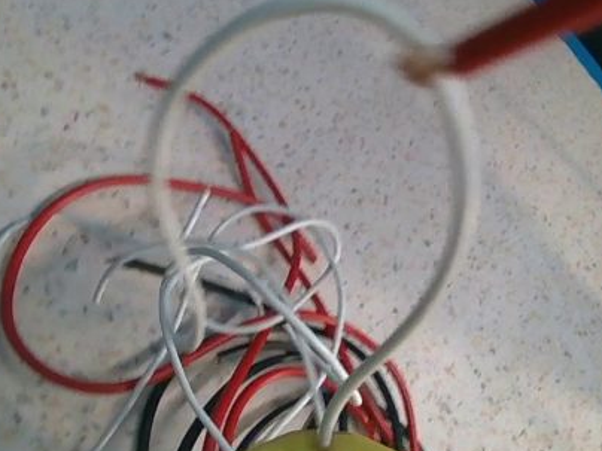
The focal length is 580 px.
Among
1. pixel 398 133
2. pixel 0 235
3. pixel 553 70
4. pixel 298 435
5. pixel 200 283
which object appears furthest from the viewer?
pixel 553 70

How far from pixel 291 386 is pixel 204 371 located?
0.031m

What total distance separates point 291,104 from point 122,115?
81 mm

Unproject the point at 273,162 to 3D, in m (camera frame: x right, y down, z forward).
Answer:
(-0.011, -0.025, 0.238)

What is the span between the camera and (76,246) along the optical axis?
0.174 m

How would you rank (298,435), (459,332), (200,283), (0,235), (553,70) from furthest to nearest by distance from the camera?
1. (553,70)
2. (459,332)
3. (200,283)
4. (0,235)
5. (298,435)

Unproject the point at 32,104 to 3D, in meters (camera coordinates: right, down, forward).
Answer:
(-0.086, -0.038, 0.188)

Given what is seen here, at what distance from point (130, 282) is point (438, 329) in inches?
5.26

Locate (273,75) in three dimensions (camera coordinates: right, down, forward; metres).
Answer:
(-0.012, -0.067, 0.263)

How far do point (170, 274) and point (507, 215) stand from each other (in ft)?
0.693

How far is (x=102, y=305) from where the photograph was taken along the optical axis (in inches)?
6.69

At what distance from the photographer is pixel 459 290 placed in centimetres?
26.7

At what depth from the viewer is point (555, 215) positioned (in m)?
0.354

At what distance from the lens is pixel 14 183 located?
17.3 centimetres

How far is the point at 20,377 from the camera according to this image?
149 millimetres

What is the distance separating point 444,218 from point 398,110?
6.3 cm

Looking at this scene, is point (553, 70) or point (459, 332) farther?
point (553, 70)

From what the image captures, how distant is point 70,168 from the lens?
7.30 inches

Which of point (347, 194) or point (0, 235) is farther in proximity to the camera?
point (347, 194)

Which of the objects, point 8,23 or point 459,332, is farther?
point 459,332

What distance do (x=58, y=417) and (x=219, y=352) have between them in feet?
0.164

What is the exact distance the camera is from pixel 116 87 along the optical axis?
21.1 cm

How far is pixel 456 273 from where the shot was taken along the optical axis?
10.71 inches
